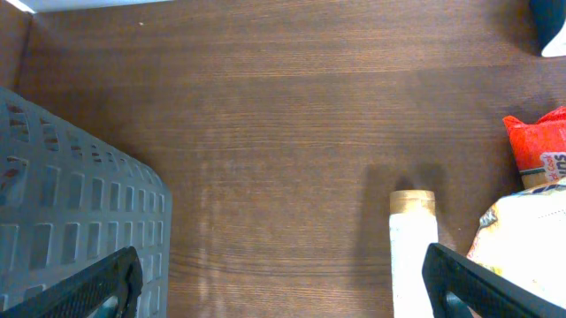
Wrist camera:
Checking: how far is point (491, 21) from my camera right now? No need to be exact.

39 cm

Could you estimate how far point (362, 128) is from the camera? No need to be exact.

39 cm

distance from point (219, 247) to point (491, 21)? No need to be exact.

48 cm

